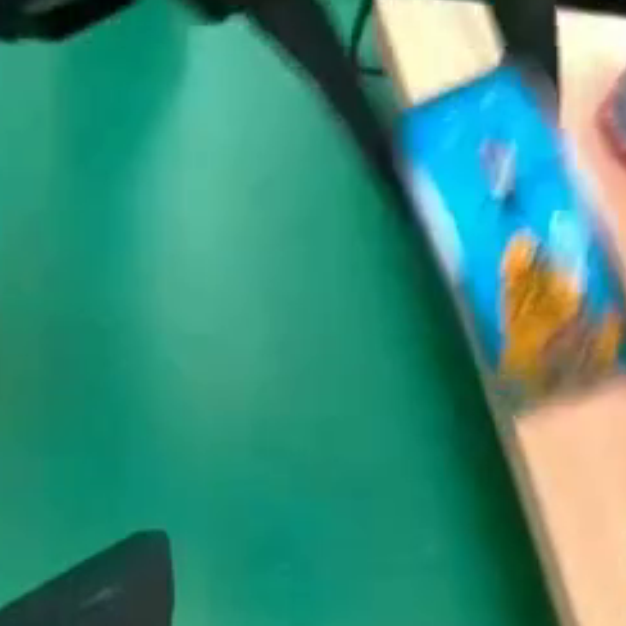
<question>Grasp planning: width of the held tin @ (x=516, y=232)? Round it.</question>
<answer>3cm</answer>
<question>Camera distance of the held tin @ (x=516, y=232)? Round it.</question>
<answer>17cm</answer>
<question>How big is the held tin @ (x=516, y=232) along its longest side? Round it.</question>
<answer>7cm</answer>
